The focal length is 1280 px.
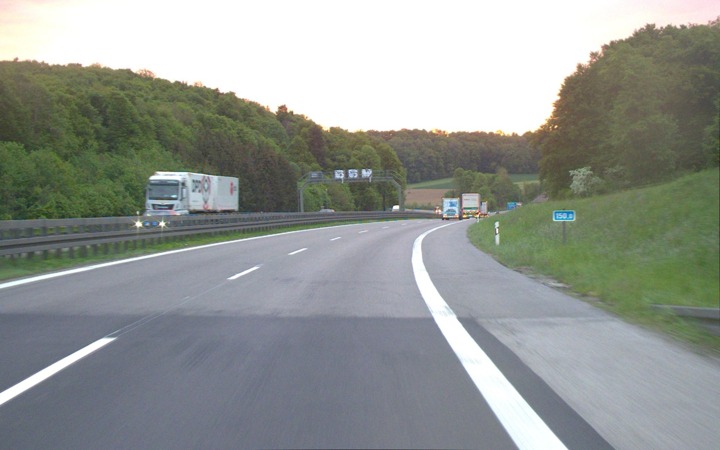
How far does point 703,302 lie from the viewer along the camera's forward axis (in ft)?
53.1

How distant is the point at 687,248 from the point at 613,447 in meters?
17.7

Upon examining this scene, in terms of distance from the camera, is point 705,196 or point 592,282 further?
point 705,196

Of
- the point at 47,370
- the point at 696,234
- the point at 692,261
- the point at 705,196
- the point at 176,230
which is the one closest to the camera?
the point at 47,370

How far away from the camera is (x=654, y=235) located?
2979 cm

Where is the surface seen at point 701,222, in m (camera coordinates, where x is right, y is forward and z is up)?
(7.54, 28.23, -0.04)

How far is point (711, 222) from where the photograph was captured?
2744 cm

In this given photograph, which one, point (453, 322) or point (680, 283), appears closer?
point (453, 322)

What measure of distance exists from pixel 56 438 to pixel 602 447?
3.63 meters

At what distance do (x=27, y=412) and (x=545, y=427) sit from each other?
3862 mm

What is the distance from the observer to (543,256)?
34926mm

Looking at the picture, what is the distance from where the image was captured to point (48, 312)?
60.5 feet

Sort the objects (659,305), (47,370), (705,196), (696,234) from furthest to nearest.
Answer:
(705,196) > (696,234) > (659,305) > (47,370)

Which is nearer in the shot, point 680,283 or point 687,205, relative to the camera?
point 680,283

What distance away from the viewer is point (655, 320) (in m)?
16.5

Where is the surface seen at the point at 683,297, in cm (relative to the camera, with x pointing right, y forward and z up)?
(427, 1682, -101)

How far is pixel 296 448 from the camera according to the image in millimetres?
8343

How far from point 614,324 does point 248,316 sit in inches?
200

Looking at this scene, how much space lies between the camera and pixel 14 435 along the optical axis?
8792 mm

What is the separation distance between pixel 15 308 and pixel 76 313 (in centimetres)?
139

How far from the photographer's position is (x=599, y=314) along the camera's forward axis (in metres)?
18.4

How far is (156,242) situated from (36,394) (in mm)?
32814

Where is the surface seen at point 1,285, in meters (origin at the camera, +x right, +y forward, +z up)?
(-6.60, 23.81, -1.21)
